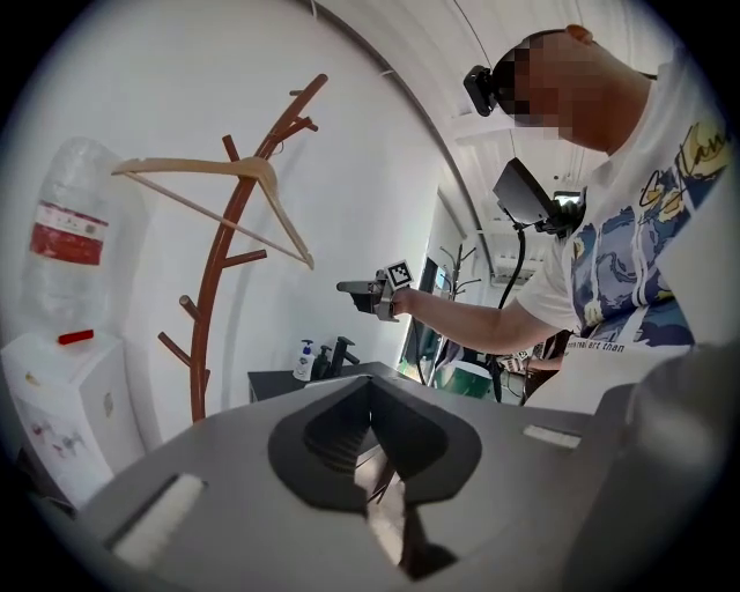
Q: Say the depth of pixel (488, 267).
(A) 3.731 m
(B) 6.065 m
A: A
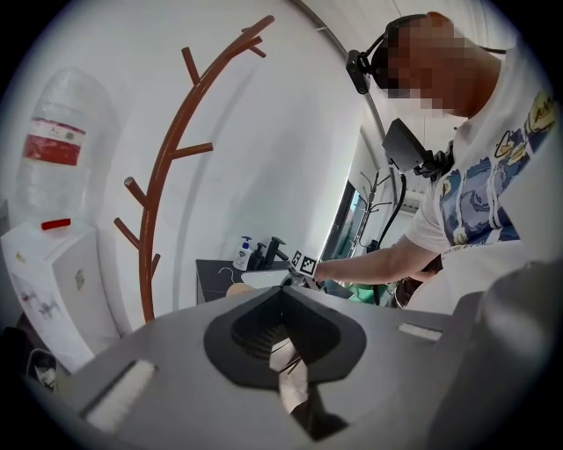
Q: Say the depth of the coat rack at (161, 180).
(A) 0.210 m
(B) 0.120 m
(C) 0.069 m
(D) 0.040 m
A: A
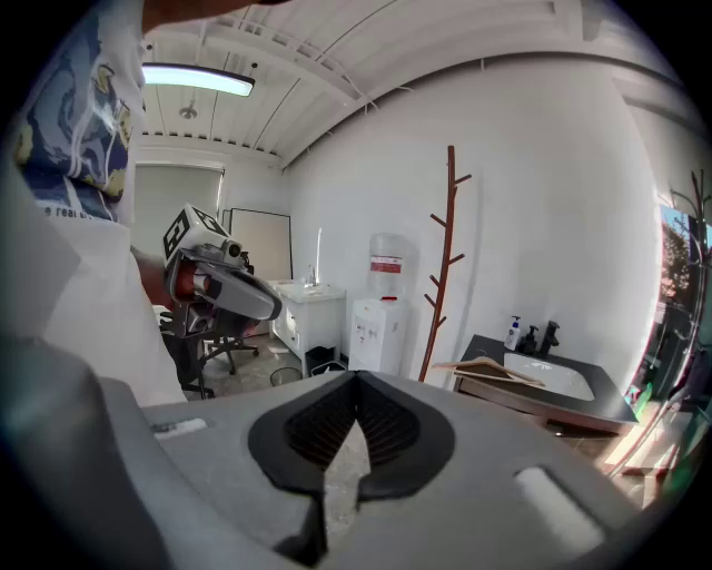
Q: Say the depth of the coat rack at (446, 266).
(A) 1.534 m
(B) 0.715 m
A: B
